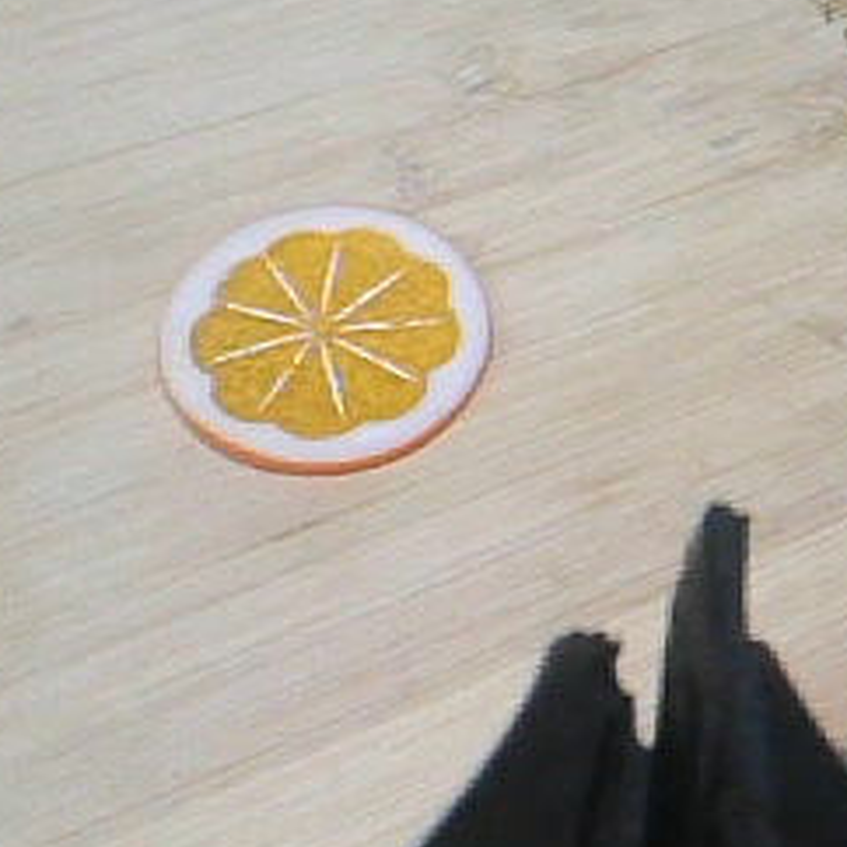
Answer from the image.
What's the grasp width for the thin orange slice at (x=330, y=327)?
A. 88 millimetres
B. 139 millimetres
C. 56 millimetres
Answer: C.
